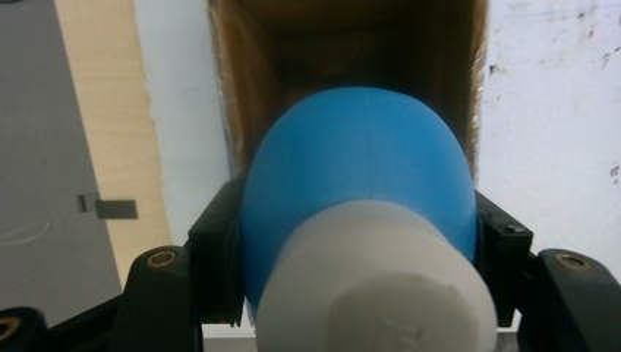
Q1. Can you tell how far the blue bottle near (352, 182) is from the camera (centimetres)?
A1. 7 centimetres

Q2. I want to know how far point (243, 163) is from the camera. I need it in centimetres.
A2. 14 centimetres

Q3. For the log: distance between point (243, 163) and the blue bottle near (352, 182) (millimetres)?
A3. 72 millimetres

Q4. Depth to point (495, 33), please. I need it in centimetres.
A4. 26 centimetres

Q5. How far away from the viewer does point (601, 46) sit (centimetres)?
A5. 26 centimetres

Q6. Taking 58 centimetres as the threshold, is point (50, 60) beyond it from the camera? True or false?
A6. true

